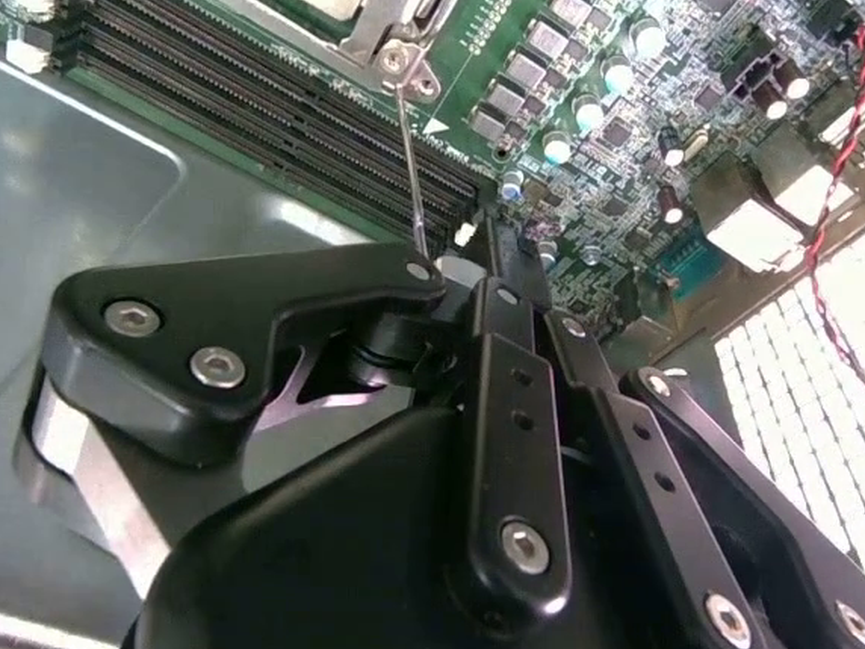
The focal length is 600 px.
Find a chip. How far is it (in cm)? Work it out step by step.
Pixel: (523, 70)
Edges: (510, 61), (540, 81)
Span in pixels = sqrt((540 - 510)^2 + (81 - 61)^2) = 36 px
True span: about 1.0 cm
Distance = focal length * true span / span in pixels = 600 * 1.0 / 36 = 16.7 cm
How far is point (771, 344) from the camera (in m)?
0.17
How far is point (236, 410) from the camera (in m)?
0.07
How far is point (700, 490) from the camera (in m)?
0.10
